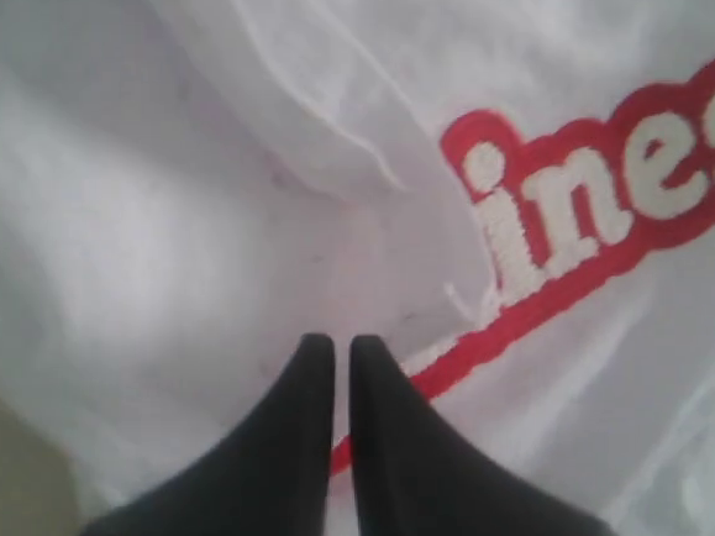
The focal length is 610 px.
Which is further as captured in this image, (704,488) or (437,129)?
(704,488)

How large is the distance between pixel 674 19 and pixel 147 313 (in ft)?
0.720

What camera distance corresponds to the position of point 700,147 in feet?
0.794

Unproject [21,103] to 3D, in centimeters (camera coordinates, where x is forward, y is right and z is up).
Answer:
(14.4, -7.9, 3.9)

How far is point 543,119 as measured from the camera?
216 mm

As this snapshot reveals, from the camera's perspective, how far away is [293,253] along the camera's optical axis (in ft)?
0.582

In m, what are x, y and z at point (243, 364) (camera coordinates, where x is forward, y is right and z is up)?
(0.175, -0.033, -0.028)

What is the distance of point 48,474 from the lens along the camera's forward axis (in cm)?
15.9

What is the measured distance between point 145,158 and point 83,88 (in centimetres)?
2.2

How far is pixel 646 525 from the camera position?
27.7 centimetres

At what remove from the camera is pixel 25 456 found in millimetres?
156

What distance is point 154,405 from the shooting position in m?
0.166

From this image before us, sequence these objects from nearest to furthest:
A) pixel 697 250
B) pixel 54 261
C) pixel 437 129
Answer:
pixel 54 261 < pixel 437 129 < pixel 697 250

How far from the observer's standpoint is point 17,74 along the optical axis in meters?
0.142

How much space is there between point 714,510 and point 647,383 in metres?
0.092

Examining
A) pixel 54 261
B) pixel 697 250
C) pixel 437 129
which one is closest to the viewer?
pixel 54 261

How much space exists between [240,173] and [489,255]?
91mm

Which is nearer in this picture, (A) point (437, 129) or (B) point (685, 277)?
(A) point (437, 129)

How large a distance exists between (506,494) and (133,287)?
11.9cm

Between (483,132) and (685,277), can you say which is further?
(685,277)

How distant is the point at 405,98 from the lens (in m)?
0.184

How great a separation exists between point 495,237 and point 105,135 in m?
0.128

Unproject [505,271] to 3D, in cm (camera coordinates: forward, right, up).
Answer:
(21.5, 5.2, -0.1)
